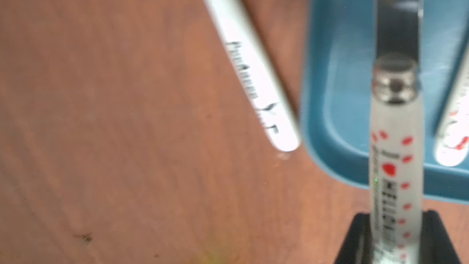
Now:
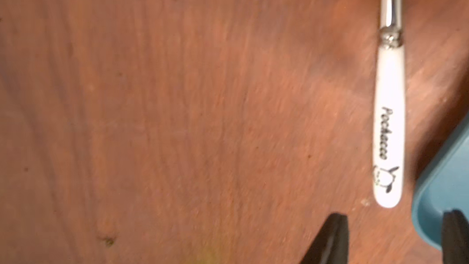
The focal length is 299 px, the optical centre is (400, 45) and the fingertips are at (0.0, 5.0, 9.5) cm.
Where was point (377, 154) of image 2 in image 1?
[248, 94]
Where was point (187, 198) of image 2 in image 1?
[127, 182]
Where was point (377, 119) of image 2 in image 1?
[230, 56]
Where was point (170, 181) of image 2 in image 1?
[105, 168]
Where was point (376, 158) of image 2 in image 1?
[250, 99]
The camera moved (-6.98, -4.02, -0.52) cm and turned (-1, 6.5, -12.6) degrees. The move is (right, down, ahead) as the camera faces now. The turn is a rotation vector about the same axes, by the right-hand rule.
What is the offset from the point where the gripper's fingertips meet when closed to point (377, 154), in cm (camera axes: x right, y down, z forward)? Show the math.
In image 1: (248, 94)
Lens distortion: small
With the camera's turn undone = (248, 94) rotated by (1, -6.5, 12.6) degrees = (196, 51)
Parallax in x = 196 - 377 = -181 px
Pixels from centre = 196 - 400 = -204 px
Depth = (focal length * move right - pixels from centre * move ahead) / parallax = (299 * (-6.98) - (-204) * (-0.52)) / (-181) = (-2087.02 - 106.08) / (-181) = -2193.1 / (-181) = 12.1 cm
Right of the camera: about -0.9 cm
Down from the camera: about 4.2 cm
From the fingertips = (right, down, depth) - fingertips = (-0.9, 4.2, 12.1) - (0.0, 5.0, 9.5) = (-0.9, -0.8, 2.6) cm
Between the fingers? no
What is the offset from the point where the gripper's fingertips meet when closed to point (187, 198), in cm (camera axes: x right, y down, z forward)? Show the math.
In image 1: (127, 182)
Lens distortion: small
With the camera's turn undone = (127, 182) rotated by (1, -6.5, 12.6) degrees = (32, 119)
Parallax in x = 32 - 187 = -155 px
Pixels from centre = 32 - 400 = -368 px
Depth = (focal length * move right - pixels from centre * move ahead) / parallax = (299 * (-6.98) - (-368) * (-0.52)) / (-155) = (-2087.02 - 191.36) / (-155) = -2278.38 / (-155) = 14.7 cm
Right of the camera: about -10.5 cm
Down from the camera: about 7.1 cm
From the fingertips = (right, down, depth) - fingertips = (-10.5, 7.1, 14.7) - (0.0, 5.0, 9.5) = (-10.5, 2.1, 5.2) cm
Between the fingers? no
